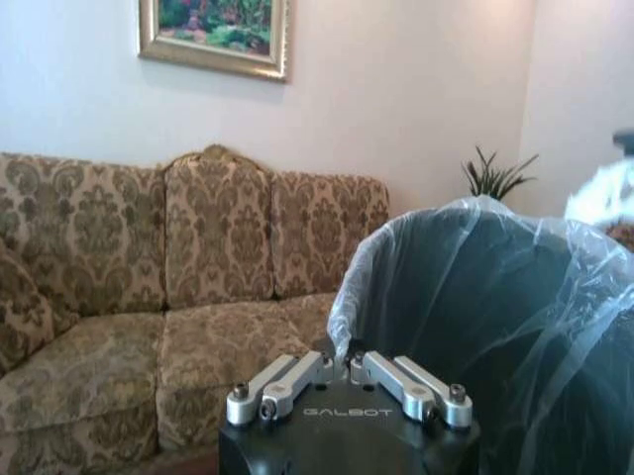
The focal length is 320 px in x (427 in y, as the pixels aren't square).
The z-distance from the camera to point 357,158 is 2.23 m.
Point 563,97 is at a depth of 2.55 m.
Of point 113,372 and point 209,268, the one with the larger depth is point 209,268.
